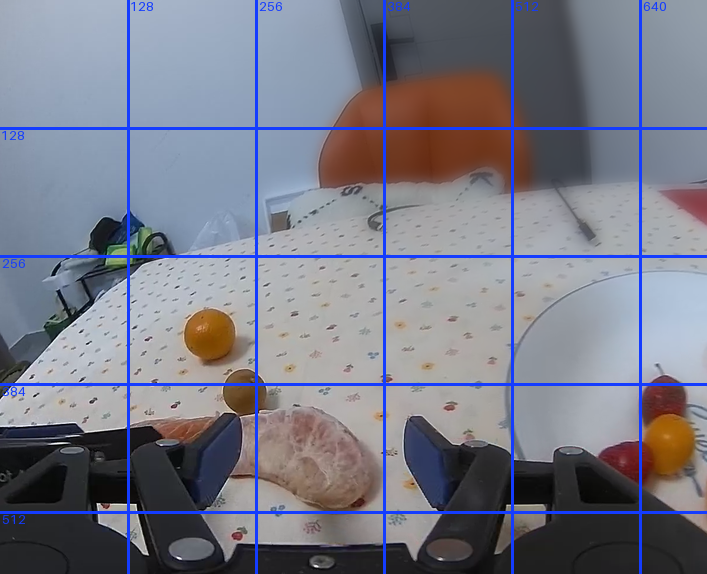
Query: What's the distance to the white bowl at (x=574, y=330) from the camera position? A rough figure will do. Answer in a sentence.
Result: The camera is separated from the white bowl at (x=574, y=330) by 21 centimetres.
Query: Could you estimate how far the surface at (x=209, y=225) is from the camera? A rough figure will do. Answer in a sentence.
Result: Seen from the camera, the surface at (x=209, y=225) lies at a depth of 161 centimetres.
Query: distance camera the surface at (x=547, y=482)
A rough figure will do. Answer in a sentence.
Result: The surface at (x=547, y=482) appears at a camera distance of 8 centimetres.
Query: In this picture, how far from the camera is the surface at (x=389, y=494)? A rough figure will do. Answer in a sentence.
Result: The distance from the camera to the surface at (x=389, y=494) is 18 centimetres.
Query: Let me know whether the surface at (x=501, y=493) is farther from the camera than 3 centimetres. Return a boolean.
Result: True
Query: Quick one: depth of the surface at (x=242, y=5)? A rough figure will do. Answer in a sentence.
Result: The camera sees the surface at (x=242, y=5) at a depth of 143 centimetres.
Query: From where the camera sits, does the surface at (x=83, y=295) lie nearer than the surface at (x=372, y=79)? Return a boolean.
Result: False
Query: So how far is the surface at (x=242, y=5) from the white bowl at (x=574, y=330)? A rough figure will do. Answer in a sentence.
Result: The segment joining the surface at (x=242, y=5) and the white bowl at (x=574, y=330) has a length of 175 centimetres.
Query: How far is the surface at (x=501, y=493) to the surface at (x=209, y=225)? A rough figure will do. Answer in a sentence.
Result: The distance separating the surface at (x=501, y=493) and the surface at (x=209, y=225) is roughly 167 centimetres.
